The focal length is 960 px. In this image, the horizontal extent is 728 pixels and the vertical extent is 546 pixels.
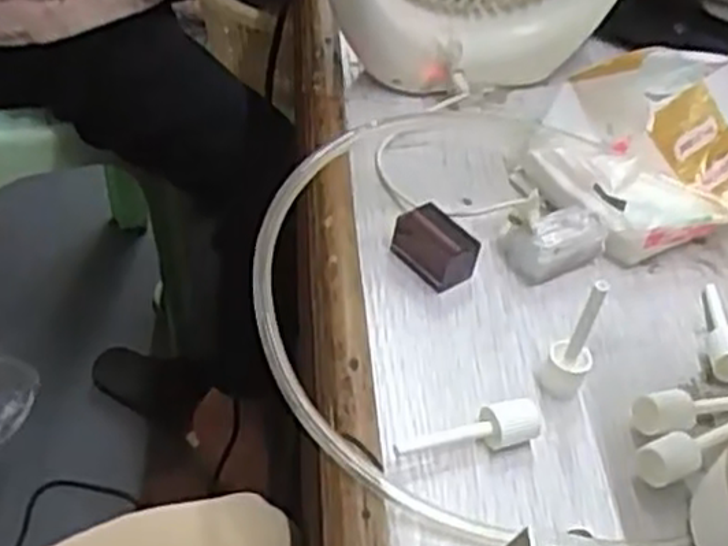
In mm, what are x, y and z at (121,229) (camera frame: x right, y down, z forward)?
(-387, -70, 1512)

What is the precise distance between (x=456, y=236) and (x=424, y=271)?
2.4 cm

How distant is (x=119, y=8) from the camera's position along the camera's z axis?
2.990ft

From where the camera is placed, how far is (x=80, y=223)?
4.730 ft

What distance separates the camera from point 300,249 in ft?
1.779

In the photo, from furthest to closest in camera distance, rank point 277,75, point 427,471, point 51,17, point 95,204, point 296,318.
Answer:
point 95,204 → point 277,75 → point 51,17 → point 296,318 → point 427,471

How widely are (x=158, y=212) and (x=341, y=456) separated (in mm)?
721

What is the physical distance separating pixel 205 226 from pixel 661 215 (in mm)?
614

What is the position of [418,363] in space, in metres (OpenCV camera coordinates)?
(0.025, 0.042, 0.440)

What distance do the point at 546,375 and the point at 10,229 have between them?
1.106m

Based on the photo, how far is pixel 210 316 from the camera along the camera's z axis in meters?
1.188

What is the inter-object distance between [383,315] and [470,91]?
20.4cm

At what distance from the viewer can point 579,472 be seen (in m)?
0.413

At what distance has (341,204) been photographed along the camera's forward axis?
49.3 cm

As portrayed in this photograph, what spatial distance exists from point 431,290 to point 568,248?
0.237ft

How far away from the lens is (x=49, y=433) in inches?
48.14

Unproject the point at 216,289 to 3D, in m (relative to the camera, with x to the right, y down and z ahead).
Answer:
(-0.175, 0.020, 1.131)

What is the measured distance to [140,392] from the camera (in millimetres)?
1274

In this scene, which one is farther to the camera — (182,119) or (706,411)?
(182,119)

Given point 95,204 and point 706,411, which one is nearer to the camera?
point 706,411

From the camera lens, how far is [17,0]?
0.879 metres

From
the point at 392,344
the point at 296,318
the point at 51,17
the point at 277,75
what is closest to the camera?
the point at 392,344

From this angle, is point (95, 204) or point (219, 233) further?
point (95, 204)
